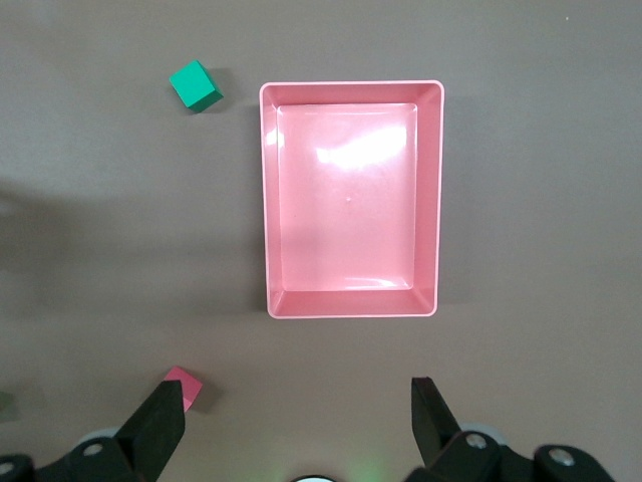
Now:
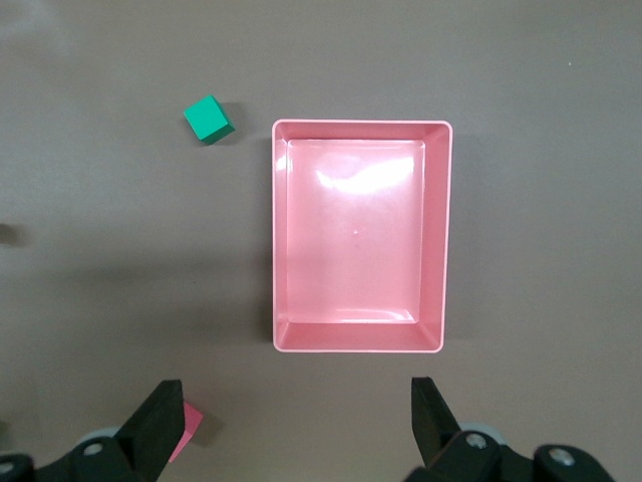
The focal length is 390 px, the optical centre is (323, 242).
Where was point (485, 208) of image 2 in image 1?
[478, 172]
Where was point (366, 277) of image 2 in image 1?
[360, 244]
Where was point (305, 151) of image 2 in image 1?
[295, 117]
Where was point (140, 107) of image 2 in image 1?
[125, 76]
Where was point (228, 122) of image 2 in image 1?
[215, 88]
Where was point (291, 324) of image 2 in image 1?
[286, 293]
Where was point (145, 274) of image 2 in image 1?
[139, 246]
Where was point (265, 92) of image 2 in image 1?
[252, 57]
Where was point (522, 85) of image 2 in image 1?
[517, 43]
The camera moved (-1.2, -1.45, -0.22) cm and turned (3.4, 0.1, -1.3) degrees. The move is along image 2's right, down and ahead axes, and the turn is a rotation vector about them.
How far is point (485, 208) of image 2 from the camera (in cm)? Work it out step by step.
In image 1: (478, 172)
Lens distortion: small
Without the rotation = (478, 172) rotated by (-3.4, -0.1, 1.3) degrees = (477, 199)
Shift in y = 199 - 208 = -9 px, too small to triangulate
Depth ≈ 62.6 cm
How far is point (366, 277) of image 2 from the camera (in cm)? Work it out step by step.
In image 1: (360, 244)
Lens distortion: small
Without the rotation = (360, 244) rotated by (-3.4, -0.1, 1.3) degrees = (359, 268)
Shift in y = 268 - 277 = -9 px, too small to triangulate
Depth ≈ 64.4 cm
